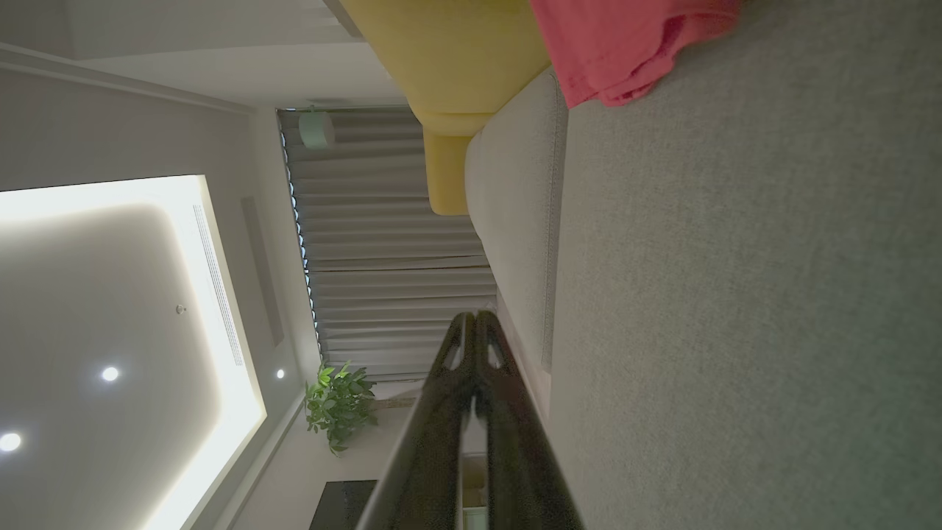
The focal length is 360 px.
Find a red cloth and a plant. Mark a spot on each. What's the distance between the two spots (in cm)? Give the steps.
Red cloth: pixel (616, 39), depth ~ 17.3 cm
Plant: pixel (338, 396), depth ~ 336.7 cm
Offset across the image ~ 169.1 cm
Depth offset = 336.7 - 17.3 = 319.4 cm
Total distance = sqrt(offset across the image**2 + depth offset**2) = sqrt(169.1**2 + 319.4**2) = 361.4 cm
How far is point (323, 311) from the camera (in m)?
3.98
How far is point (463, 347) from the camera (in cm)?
8.8
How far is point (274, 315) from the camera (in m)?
3.71
